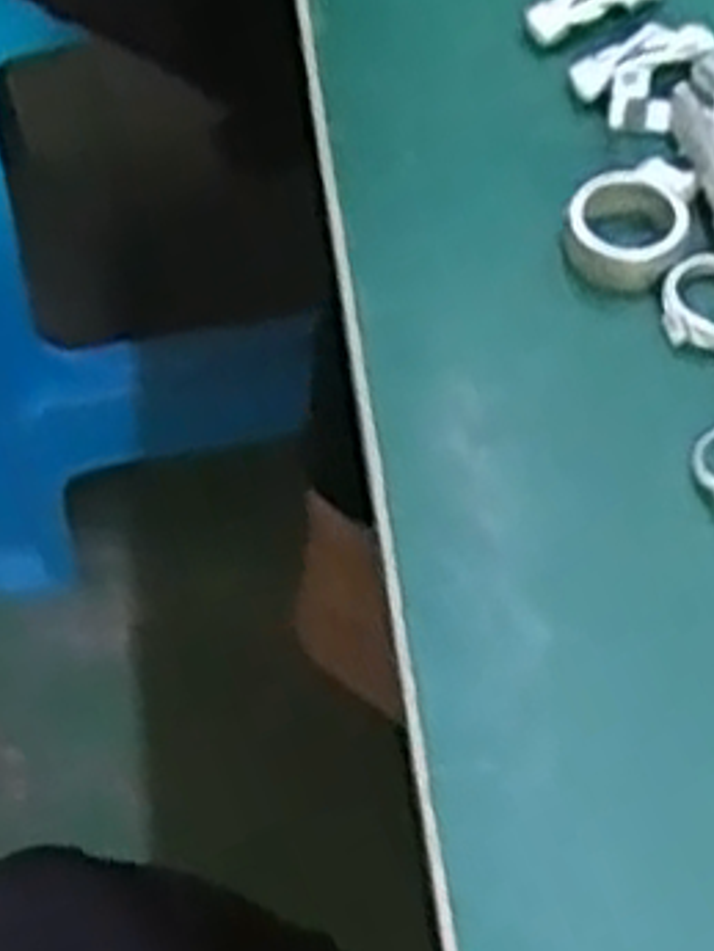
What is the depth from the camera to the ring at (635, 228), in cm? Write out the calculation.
Edge pixels: (642, 162), (642, 294)
Real span parallel to the image plane ≈ 2.8 cm
Apparent span = 294 − 162 = 132 px
Focal length ≈ 1730 px
Depth = focal length × real span / apparent span = 1730 × 2.8 / 132 = 36.7 cm
